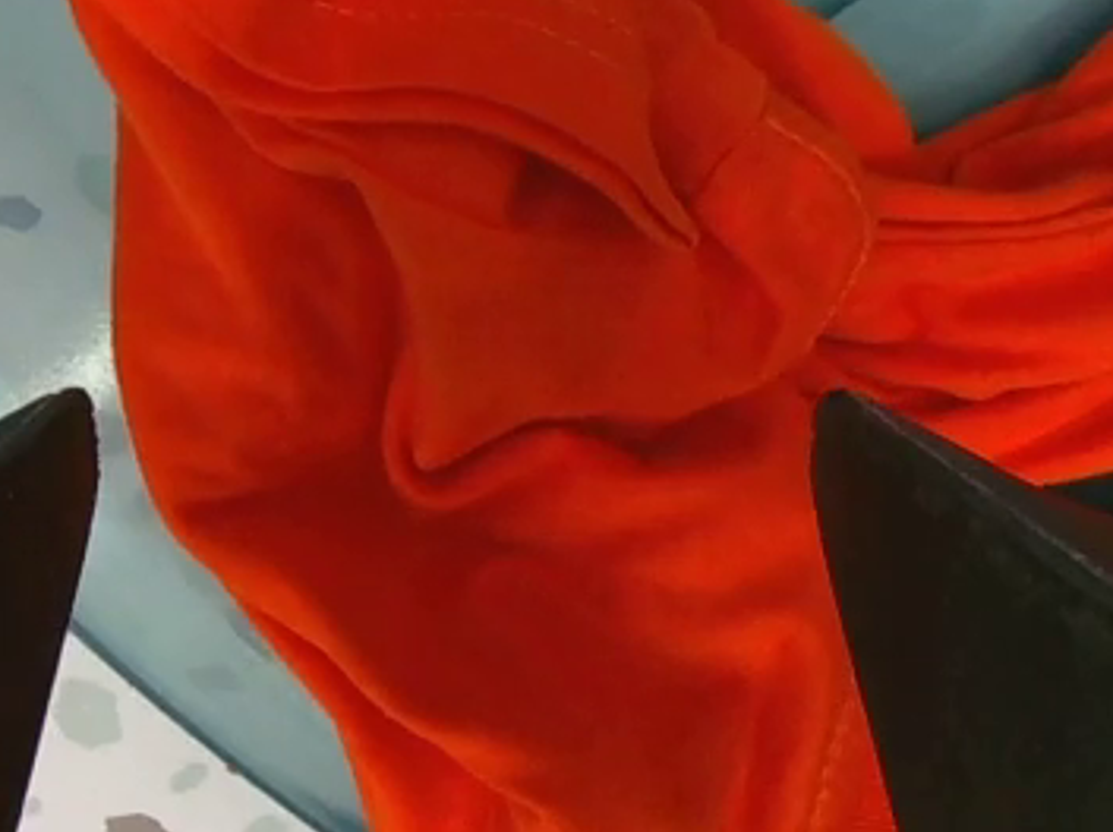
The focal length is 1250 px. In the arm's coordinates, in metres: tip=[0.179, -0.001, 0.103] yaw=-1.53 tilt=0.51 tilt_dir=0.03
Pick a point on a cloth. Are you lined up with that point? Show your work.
Cloth: at (518, 219)
Going straight down, the gripper lands at: (453, 329)
Offset right in the image ≈ 0.009 m
Offset up in the image ≈ 0.016 m
Image right, in the arm's axes = (cos(yaw), sin(yaw)) = (cos(-1.53), sin(-1.53)) = (0.041, -0.999)
Image up, in the arm's axes = (-sin(yaw), cos(yaw)) = (0.999, 0.041)
Move = offset right · image right + offset up · image up = 0.009 · (0.041, -0.999) + 0.016 · (0.999, 0.041) = (0.016, -0.008) m
Goal = tip + move = (0.179, -0.001) + (0.016, -0.008) = (0.195, -0.009) m
Distance to move = √(0.016² + (-0.008)²) = 0.018 m
Lined up (within 0.02 m)? 0.018 < 0.02, so yes
